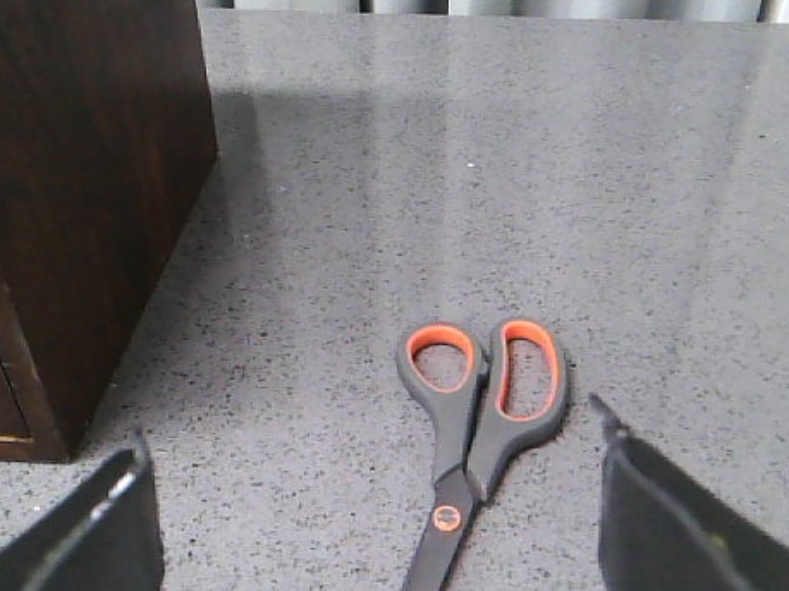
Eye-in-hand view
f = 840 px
end effector to the scissors near (480, 437) axial ... 19.8 cm
sideways offset of the scissors near (480, 437) from fingertips ... 4.2 cm to the right
